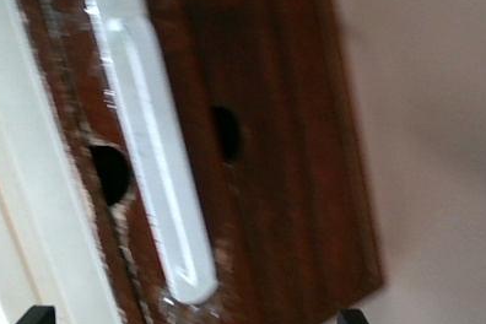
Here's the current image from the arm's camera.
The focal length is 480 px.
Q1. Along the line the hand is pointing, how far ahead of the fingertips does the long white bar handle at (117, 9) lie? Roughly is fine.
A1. 5 in.

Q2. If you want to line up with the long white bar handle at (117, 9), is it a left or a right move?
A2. Left.

